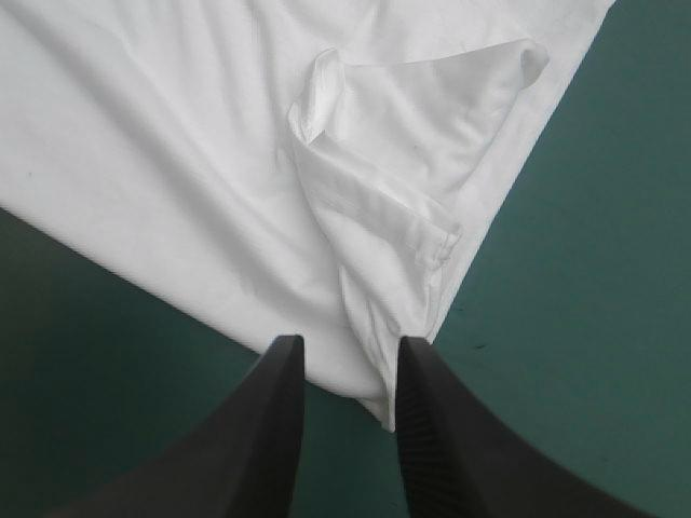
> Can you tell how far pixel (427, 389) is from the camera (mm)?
94 millimetres
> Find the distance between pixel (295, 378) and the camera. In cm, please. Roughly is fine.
10 centimetres
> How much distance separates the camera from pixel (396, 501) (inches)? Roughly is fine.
11 inches
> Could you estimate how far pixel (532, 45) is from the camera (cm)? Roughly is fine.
30 centimetres
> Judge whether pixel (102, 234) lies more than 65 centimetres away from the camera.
no
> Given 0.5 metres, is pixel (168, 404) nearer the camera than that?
yes
